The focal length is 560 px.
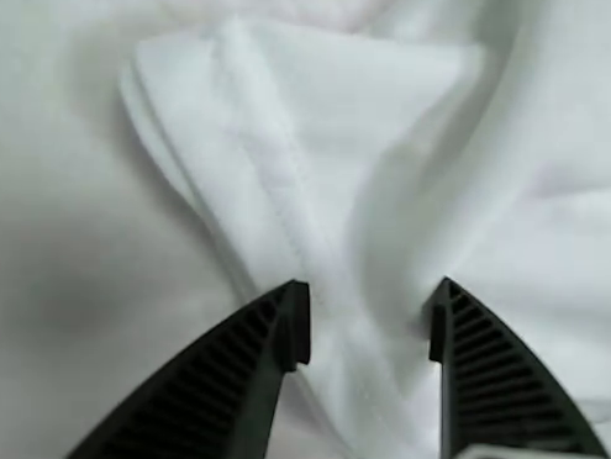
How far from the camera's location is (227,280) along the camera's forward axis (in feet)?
0.472

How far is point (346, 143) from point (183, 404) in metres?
0.065

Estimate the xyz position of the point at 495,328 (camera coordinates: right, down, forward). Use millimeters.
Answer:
(35, 18, 104)

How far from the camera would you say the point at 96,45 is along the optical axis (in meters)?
0.116

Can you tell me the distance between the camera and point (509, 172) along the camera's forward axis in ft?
0.405

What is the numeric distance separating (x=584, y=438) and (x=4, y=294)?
120 mm

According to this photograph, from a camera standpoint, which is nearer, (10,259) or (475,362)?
(475,362)

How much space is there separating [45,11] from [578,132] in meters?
0.111

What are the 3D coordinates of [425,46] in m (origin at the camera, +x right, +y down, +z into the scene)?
(0.024, -0.037, 0.112)

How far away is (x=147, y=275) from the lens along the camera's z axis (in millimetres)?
136

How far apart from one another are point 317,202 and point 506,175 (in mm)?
43

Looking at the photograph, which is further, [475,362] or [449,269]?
[449,269]

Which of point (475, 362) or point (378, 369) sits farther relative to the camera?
point (378, 369)

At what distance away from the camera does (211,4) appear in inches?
4.62

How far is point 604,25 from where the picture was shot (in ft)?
0.365

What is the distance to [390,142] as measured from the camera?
126mm

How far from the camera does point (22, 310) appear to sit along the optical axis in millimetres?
133

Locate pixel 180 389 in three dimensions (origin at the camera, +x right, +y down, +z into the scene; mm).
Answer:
(-20, 25, 91)

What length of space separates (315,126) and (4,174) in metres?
0.066

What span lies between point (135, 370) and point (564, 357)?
11.7 centimetres

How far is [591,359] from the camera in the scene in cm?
16.0
